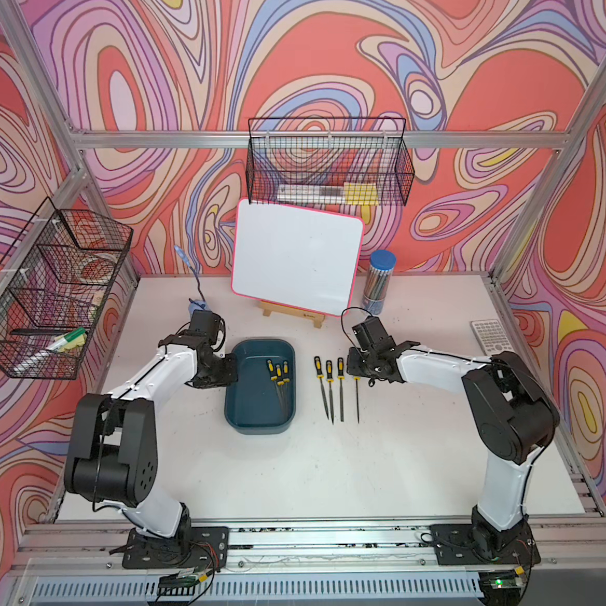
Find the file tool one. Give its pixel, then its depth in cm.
(320, 375), 99.0 cm
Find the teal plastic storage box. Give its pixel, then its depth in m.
(255, 404), 0.922 m
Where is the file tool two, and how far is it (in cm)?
(329, 368), 99.9 cm
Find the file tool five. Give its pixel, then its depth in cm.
(285, 365), 100.1 cm
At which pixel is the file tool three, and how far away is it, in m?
(340, 361), 1.012 m
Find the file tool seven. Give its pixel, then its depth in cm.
(278, 371), 98.6 cm
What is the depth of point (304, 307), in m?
1.08
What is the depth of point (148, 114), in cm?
88.1
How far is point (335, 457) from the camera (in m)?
0.87
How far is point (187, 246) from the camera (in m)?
1.18
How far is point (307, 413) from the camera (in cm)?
93.2
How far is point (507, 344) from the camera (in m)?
1.04
